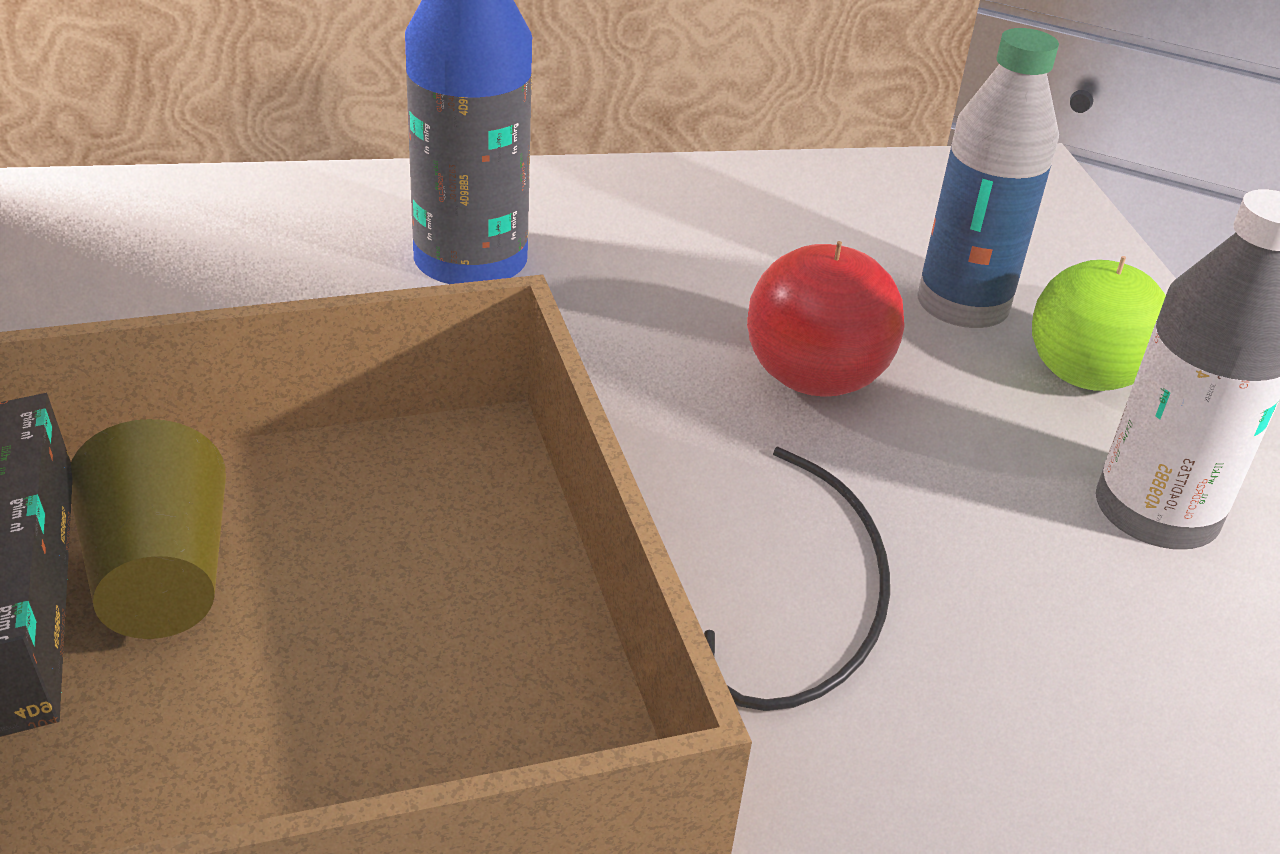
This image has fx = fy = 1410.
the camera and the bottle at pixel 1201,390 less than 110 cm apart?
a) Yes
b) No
a
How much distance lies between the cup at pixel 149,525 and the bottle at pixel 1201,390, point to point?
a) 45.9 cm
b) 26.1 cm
a
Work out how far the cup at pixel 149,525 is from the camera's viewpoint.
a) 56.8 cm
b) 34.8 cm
a
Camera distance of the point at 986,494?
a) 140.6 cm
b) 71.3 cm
b
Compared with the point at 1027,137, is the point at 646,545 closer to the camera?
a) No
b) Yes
b
